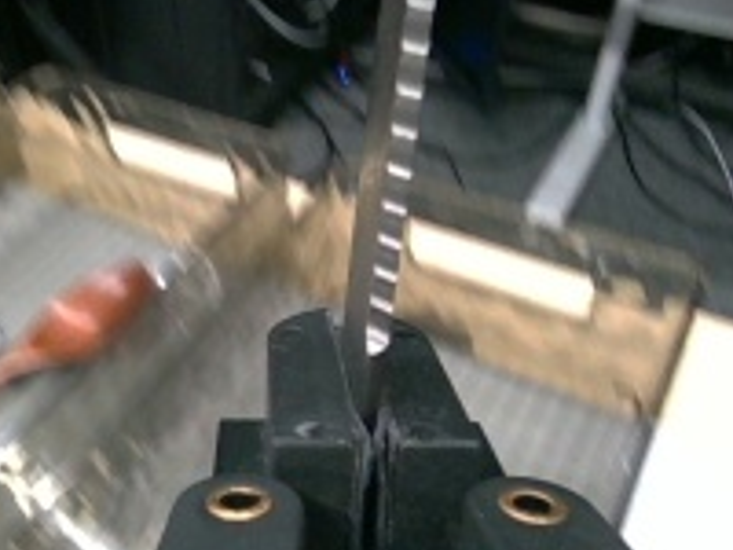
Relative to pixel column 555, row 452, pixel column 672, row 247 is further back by 1.15 m.
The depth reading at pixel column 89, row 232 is 0.43 m.
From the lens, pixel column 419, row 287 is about 0.38 m away.
